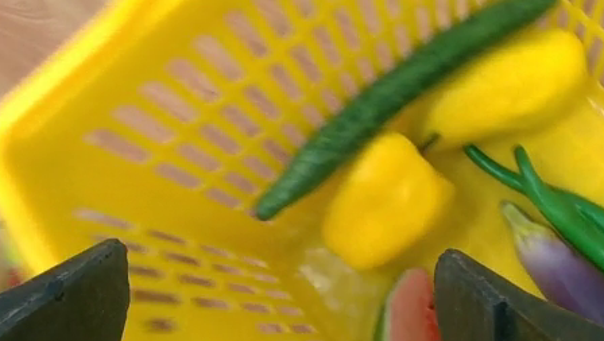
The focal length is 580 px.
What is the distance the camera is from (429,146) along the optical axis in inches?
15.19

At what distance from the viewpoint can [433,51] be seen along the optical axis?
0.357 meters

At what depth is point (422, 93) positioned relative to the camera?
14.32 inches

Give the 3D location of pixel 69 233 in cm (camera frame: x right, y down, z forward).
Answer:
(-9.3, 2.5, 23.0)

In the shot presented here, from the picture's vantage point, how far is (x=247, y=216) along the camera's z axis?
1.280 ft

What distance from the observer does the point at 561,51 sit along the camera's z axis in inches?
14.31

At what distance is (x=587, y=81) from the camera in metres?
0.386

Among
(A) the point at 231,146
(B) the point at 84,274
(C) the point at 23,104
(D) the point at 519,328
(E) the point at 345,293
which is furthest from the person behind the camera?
(E) the point at 345,293

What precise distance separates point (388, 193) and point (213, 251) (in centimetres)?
11.3

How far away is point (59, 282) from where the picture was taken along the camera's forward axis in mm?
112

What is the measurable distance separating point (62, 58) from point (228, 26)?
0.236 feet

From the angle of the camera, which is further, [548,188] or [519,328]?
[548,188]

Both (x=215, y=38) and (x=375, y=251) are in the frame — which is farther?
(x=375, y=251)

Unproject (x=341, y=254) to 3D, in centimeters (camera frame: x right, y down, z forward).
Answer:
(2.6, 5.5, 38.0)

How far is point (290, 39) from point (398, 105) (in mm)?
94

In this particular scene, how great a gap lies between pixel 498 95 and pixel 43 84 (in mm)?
266

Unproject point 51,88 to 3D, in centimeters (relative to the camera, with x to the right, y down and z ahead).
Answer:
(-10.0, -3.3, 23.1)

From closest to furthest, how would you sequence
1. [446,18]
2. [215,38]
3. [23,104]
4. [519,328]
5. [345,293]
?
[519,328], [23,104], [215,38], [446,18], [345,293]

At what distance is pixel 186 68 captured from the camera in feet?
0.866

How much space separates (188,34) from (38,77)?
0.063m

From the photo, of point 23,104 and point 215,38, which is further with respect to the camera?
point 215,38

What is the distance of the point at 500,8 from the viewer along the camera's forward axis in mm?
353

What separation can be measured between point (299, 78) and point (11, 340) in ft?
0.813
